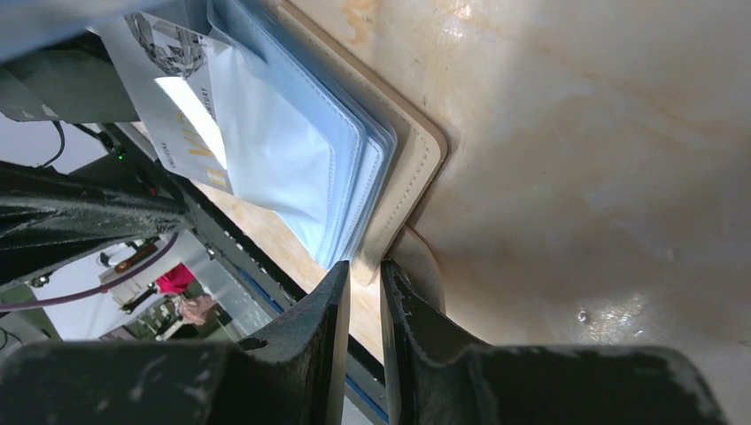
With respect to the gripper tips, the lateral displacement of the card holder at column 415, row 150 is 0.014 m right.
